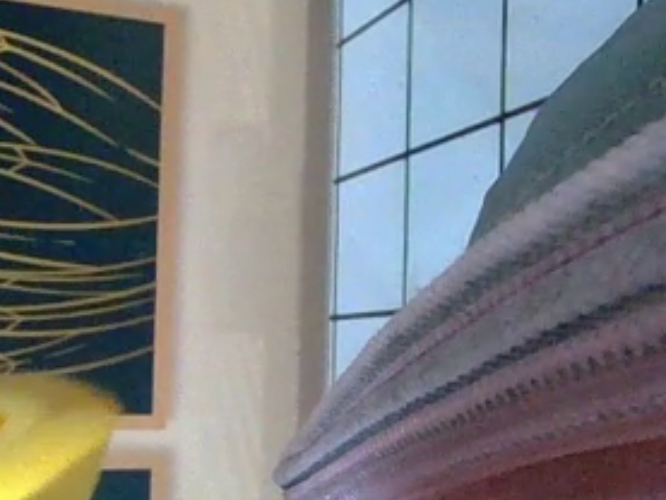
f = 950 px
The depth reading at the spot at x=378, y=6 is 67.5 centimetres.
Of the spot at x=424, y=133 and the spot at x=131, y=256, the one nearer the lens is the spot at x=424, y=133.
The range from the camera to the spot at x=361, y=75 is 69.0 centimetres.
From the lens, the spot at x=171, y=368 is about 73.5 centimetres away.
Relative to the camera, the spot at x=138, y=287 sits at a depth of 73.2 centimetres.
